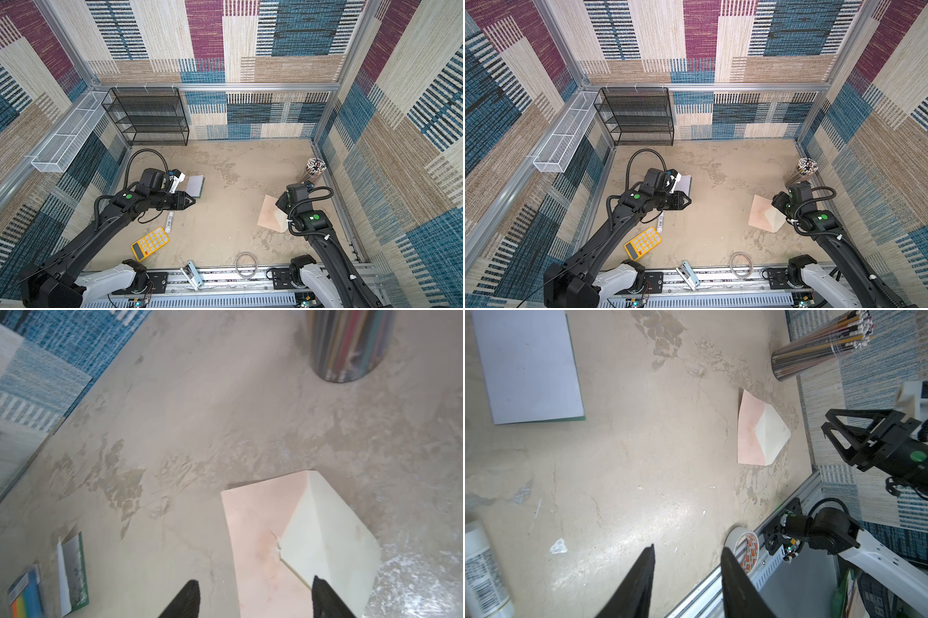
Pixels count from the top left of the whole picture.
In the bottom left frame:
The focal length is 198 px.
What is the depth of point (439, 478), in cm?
18.4
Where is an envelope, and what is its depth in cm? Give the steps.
Position in the image: (261, 551)
Edge pixels: (233, 563), (378, 541)
Size in the image = √((378 - 233)² + (563 - 541)²) = 147 px
Actual size ≈ 16.4 cm
Depth = focal length · actual size / size in the image = 198 · 16.4 / 147 = 22.1 cm
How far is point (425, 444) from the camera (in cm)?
19.1
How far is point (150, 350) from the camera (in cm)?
37.8
